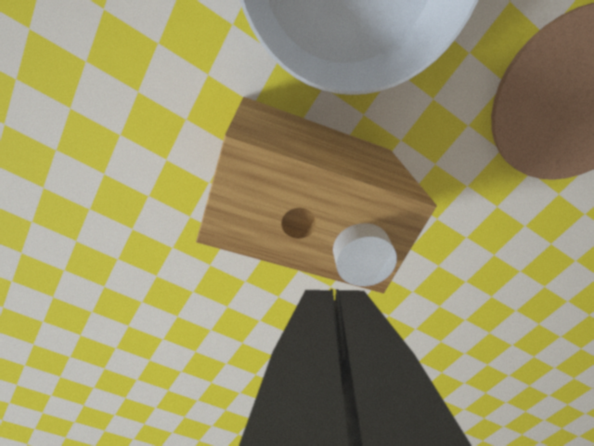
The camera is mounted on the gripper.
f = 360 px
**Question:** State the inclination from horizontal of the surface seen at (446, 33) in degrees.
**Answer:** 81

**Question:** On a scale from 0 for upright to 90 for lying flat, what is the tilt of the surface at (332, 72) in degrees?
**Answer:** 21

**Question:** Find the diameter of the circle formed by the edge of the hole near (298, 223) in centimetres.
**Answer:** 1.4

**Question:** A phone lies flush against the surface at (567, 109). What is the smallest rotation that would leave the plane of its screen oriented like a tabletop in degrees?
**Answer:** 0

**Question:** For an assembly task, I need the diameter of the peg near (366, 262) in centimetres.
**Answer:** 2.3

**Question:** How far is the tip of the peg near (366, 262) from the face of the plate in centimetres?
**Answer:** 1.0

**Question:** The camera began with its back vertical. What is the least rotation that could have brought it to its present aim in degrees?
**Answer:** 61

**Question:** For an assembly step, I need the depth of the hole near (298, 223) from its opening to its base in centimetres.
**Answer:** 0.6

